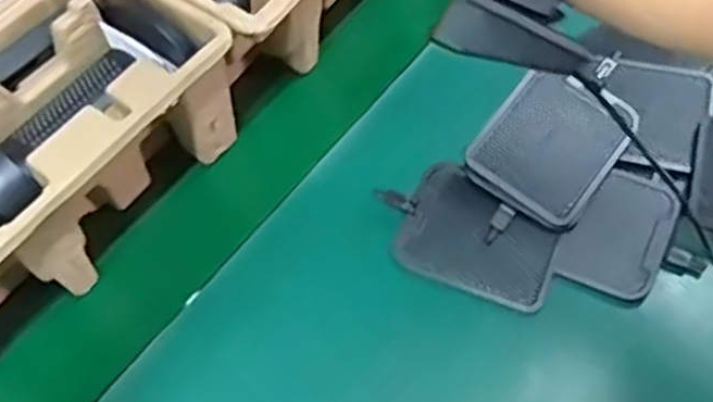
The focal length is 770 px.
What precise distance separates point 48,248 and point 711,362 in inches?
15.70

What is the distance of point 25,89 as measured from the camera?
1.630ft

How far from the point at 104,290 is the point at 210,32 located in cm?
19.9

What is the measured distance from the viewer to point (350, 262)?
1.632 feet

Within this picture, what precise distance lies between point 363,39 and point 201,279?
0.731 feet

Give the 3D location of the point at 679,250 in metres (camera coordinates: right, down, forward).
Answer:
(0.203, 0.031, 0.479)

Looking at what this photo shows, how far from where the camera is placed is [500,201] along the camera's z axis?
48.7cm

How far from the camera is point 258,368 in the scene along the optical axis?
1.554 feet

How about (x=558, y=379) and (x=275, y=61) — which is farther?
(x=275, y=61)

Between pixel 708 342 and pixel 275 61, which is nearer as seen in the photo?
pixel 708 342

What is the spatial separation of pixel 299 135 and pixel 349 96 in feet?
0.166

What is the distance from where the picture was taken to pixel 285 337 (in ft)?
1.583

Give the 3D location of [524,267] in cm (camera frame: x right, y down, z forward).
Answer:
(10.5, 4.2, 48.1)

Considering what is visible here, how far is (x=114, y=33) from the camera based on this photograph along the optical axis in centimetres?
50.0

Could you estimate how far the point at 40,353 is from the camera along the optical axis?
507 mm

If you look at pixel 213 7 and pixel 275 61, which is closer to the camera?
pixel 213 7

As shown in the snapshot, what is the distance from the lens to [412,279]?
1.598 feet

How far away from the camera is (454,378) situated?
0.471m

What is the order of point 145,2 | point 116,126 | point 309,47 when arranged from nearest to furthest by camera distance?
1. point 116,126
2. point 145,2
3. point 309,47

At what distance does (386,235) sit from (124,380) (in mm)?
184

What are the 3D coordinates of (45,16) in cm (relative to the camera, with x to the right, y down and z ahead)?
(-20.6, -12.2, 51.4)

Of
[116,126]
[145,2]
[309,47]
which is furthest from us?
[309,47]

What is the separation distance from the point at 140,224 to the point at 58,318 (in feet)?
0.284
